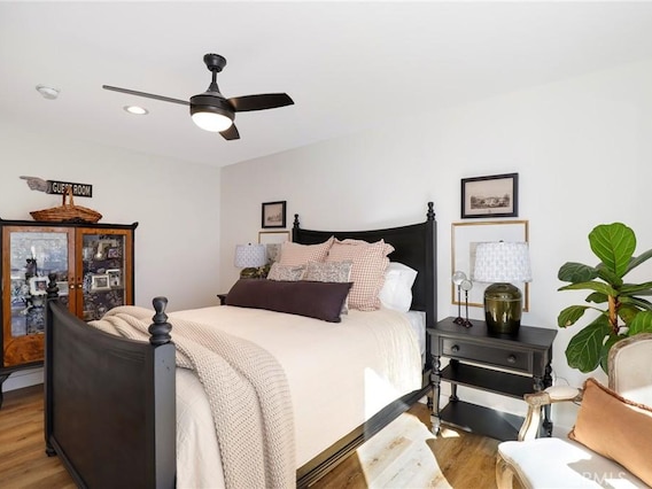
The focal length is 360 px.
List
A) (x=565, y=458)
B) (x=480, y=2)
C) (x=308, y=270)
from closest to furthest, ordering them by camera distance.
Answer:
(x=565, y=458) → (x=480, y=2) → (x=308, y=270)

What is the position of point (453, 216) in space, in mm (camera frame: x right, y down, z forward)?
(1021, -224, 2843)

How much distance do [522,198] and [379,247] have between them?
1091 mm

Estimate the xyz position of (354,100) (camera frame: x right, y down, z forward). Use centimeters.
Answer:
(21, -109, 271)

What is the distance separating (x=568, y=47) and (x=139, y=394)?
269 cm

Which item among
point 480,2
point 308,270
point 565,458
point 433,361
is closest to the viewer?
point 565,458

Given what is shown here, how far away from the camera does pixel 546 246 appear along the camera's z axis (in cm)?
245

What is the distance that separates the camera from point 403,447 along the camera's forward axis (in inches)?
90.9

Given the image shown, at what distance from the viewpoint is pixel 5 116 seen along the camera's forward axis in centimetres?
304

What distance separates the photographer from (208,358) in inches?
54.8

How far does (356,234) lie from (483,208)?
112 centimetres

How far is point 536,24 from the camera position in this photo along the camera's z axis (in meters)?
1.77

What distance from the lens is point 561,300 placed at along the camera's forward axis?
239cm

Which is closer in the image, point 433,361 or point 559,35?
point 559,35

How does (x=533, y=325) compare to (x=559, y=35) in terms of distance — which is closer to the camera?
(x=559, y=35)

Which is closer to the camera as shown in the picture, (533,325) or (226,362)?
(226,362)

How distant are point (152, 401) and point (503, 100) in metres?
2.84

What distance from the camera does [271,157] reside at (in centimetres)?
421

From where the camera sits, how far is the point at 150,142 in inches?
147

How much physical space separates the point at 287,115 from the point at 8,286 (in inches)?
104

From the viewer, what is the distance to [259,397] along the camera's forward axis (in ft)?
4.60

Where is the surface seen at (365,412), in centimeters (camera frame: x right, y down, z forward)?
(22, 94, 200)

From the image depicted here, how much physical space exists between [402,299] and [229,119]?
1.78 metres
